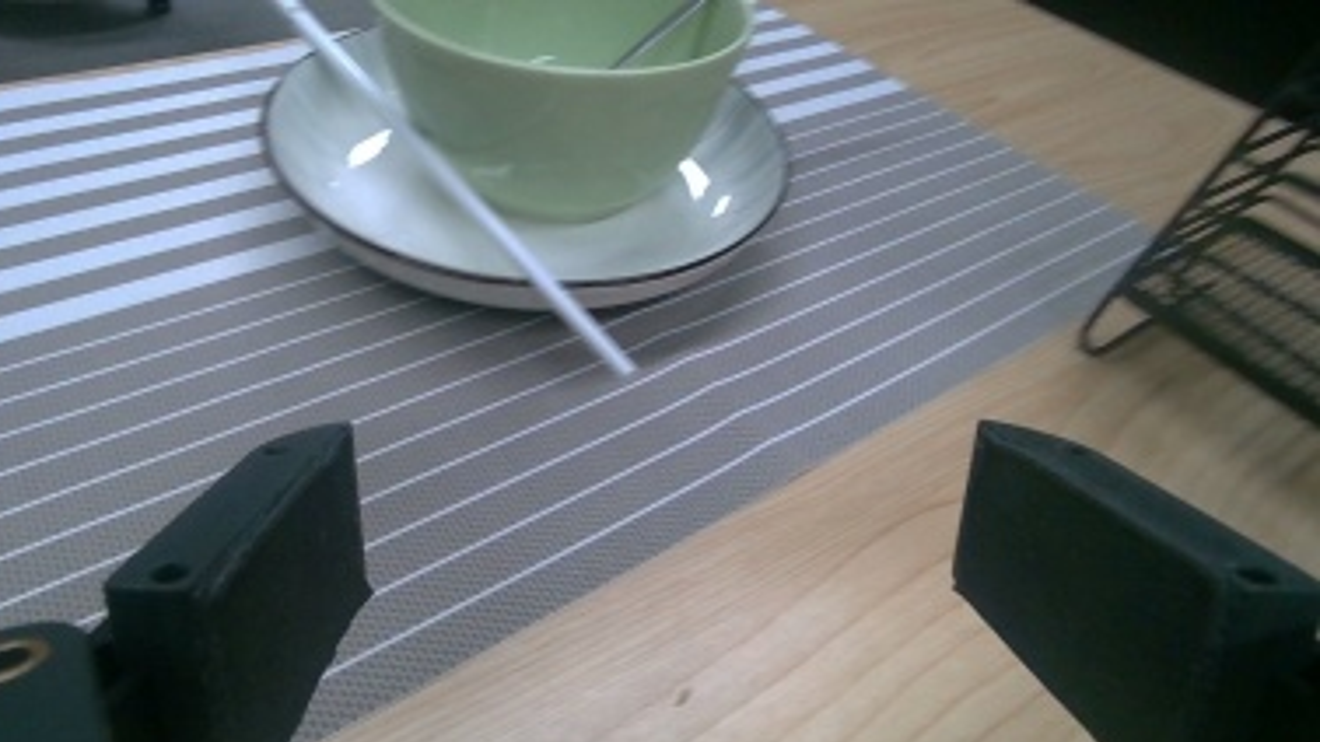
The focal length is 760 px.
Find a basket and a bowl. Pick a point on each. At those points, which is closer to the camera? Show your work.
Basket: pixel (1234, 264), depth ~ 29.7 cm
Bowl: pixel (568, 106), depth ~ 20.7 cm
Depths: 20.7 < 29.7
Closer: bowl
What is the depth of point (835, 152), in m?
0.33
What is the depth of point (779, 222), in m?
0.29
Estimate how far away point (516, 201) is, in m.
0.25
